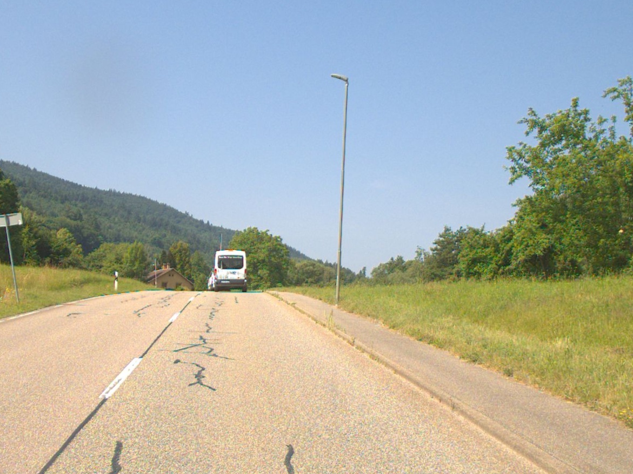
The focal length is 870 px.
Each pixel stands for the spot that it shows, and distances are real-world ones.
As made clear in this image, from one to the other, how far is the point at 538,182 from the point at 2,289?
18.9 meters

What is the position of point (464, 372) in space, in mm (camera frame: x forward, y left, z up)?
(12071, -2011, -1769)

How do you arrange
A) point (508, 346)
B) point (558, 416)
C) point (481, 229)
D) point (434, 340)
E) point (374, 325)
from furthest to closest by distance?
point (481, 229)
point (374, 325)
point (434, 340)
point (508, 346)
point (558, 416)

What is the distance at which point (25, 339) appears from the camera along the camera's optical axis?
52.1 ft

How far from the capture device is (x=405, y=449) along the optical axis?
734 cm

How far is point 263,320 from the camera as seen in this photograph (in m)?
22.5

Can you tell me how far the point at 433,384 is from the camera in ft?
34.7

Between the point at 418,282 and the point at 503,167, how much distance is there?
466 cm

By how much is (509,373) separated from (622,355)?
159 cm

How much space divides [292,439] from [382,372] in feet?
15.9

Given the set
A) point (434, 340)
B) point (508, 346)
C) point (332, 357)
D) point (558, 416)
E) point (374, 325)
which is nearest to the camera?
point (558, 416)

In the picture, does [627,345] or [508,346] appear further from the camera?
[508,346]

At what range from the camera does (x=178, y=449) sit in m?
6.98

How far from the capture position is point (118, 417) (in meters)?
8.33

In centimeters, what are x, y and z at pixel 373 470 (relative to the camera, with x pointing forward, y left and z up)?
(644, -42, -164)

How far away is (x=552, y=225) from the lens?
30068 millimetres

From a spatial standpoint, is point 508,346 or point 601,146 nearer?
point 508,346

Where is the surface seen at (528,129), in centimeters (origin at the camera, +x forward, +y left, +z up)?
(2842, -672, 324)

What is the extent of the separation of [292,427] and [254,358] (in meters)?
5.76

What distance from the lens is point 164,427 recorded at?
25.7 ft

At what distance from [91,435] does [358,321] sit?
14.6 metres

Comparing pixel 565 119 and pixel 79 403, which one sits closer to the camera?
pixel 79 403

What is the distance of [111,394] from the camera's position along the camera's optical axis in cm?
962
